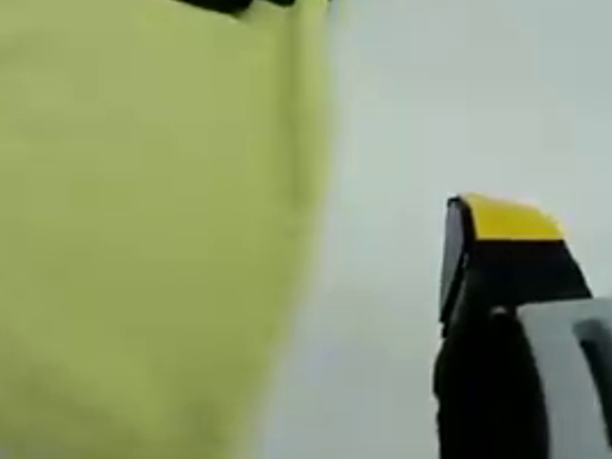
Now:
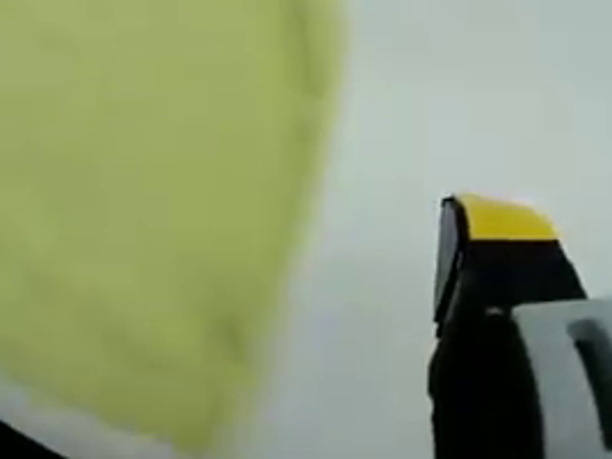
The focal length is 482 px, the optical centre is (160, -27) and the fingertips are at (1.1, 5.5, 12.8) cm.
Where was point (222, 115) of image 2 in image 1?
[209, 221]
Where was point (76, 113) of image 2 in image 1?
[64, 208]
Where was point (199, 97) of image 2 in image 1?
[186, 201]
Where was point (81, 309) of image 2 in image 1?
[67, 391]
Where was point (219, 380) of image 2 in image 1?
[201, 456]
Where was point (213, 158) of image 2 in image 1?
[199, 263]
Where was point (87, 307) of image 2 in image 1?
[74, 391]
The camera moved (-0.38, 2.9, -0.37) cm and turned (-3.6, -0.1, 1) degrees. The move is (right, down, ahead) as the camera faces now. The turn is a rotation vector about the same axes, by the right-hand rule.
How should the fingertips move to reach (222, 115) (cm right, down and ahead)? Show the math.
Match in image 1: (209, 221)
Lens distortion: too large to triangulate
Depth by eye ≈ 17.2 cm
Right of the camera ≈ 2.3 cm
Down from the camera ≈ 5.2 cm
Offset = (right, down, depth) - fingertips = (2.3, 5.2, 17.2) - (1.1, 5.5, 12.8) = (1.2, -0.3, 4.4) cm
Between the fingers? no
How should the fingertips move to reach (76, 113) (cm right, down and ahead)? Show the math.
Match in image 1: (64, 208)
Lens distortion: too large to triangulate
Depth by eye ≈ 18.5 cm
Right of the camera ≈ -3.4 cm
Down from the camera ≈ 5.6 cm
Offset = (right, down, depth) - fingertips = (-3.4, 5.6, 18.5) - (1.1, 5.5, 12.8) = (-4.5, 0.1, 5.7) cm
Between the fingers? no
